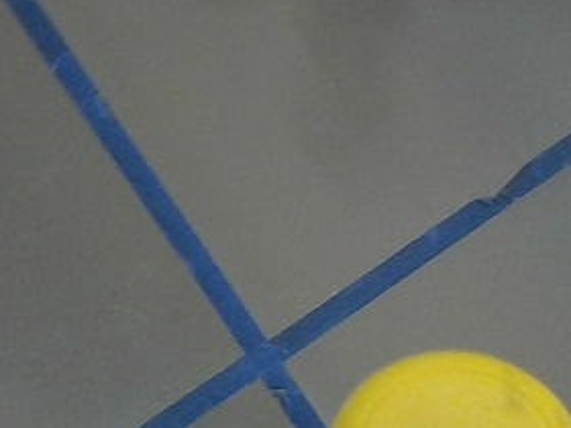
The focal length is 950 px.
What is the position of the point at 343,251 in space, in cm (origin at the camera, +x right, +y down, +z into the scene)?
(2.3, 1.5, 36.9)

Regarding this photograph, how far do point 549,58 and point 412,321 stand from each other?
11.9cm

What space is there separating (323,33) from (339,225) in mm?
75

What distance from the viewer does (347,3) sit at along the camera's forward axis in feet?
1.216

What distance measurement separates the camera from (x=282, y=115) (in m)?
0.369

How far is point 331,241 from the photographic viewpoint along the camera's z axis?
0.369 meters

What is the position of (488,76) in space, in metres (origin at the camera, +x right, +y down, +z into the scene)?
(0.081, -0.055, 0.372)

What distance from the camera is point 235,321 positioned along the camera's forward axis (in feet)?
1.204

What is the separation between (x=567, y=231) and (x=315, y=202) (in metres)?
0.102

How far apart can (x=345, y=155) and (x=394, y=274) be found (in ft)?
0.164

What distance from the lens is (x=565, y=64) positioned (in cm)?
37.3

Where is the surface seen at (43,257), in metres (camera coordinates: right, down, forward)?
(-0.090, 0.016, 0.365)

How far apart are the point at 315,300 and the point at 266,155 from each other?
5.9 centimetres

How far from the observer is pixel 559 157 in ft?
1.222

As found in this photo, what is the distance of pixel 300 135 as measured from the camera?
0.369m

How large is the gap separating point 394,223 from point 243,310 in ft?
0.222

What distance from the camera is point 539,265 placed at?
371 mm

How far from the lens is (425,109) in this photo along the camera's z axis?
37.1cm
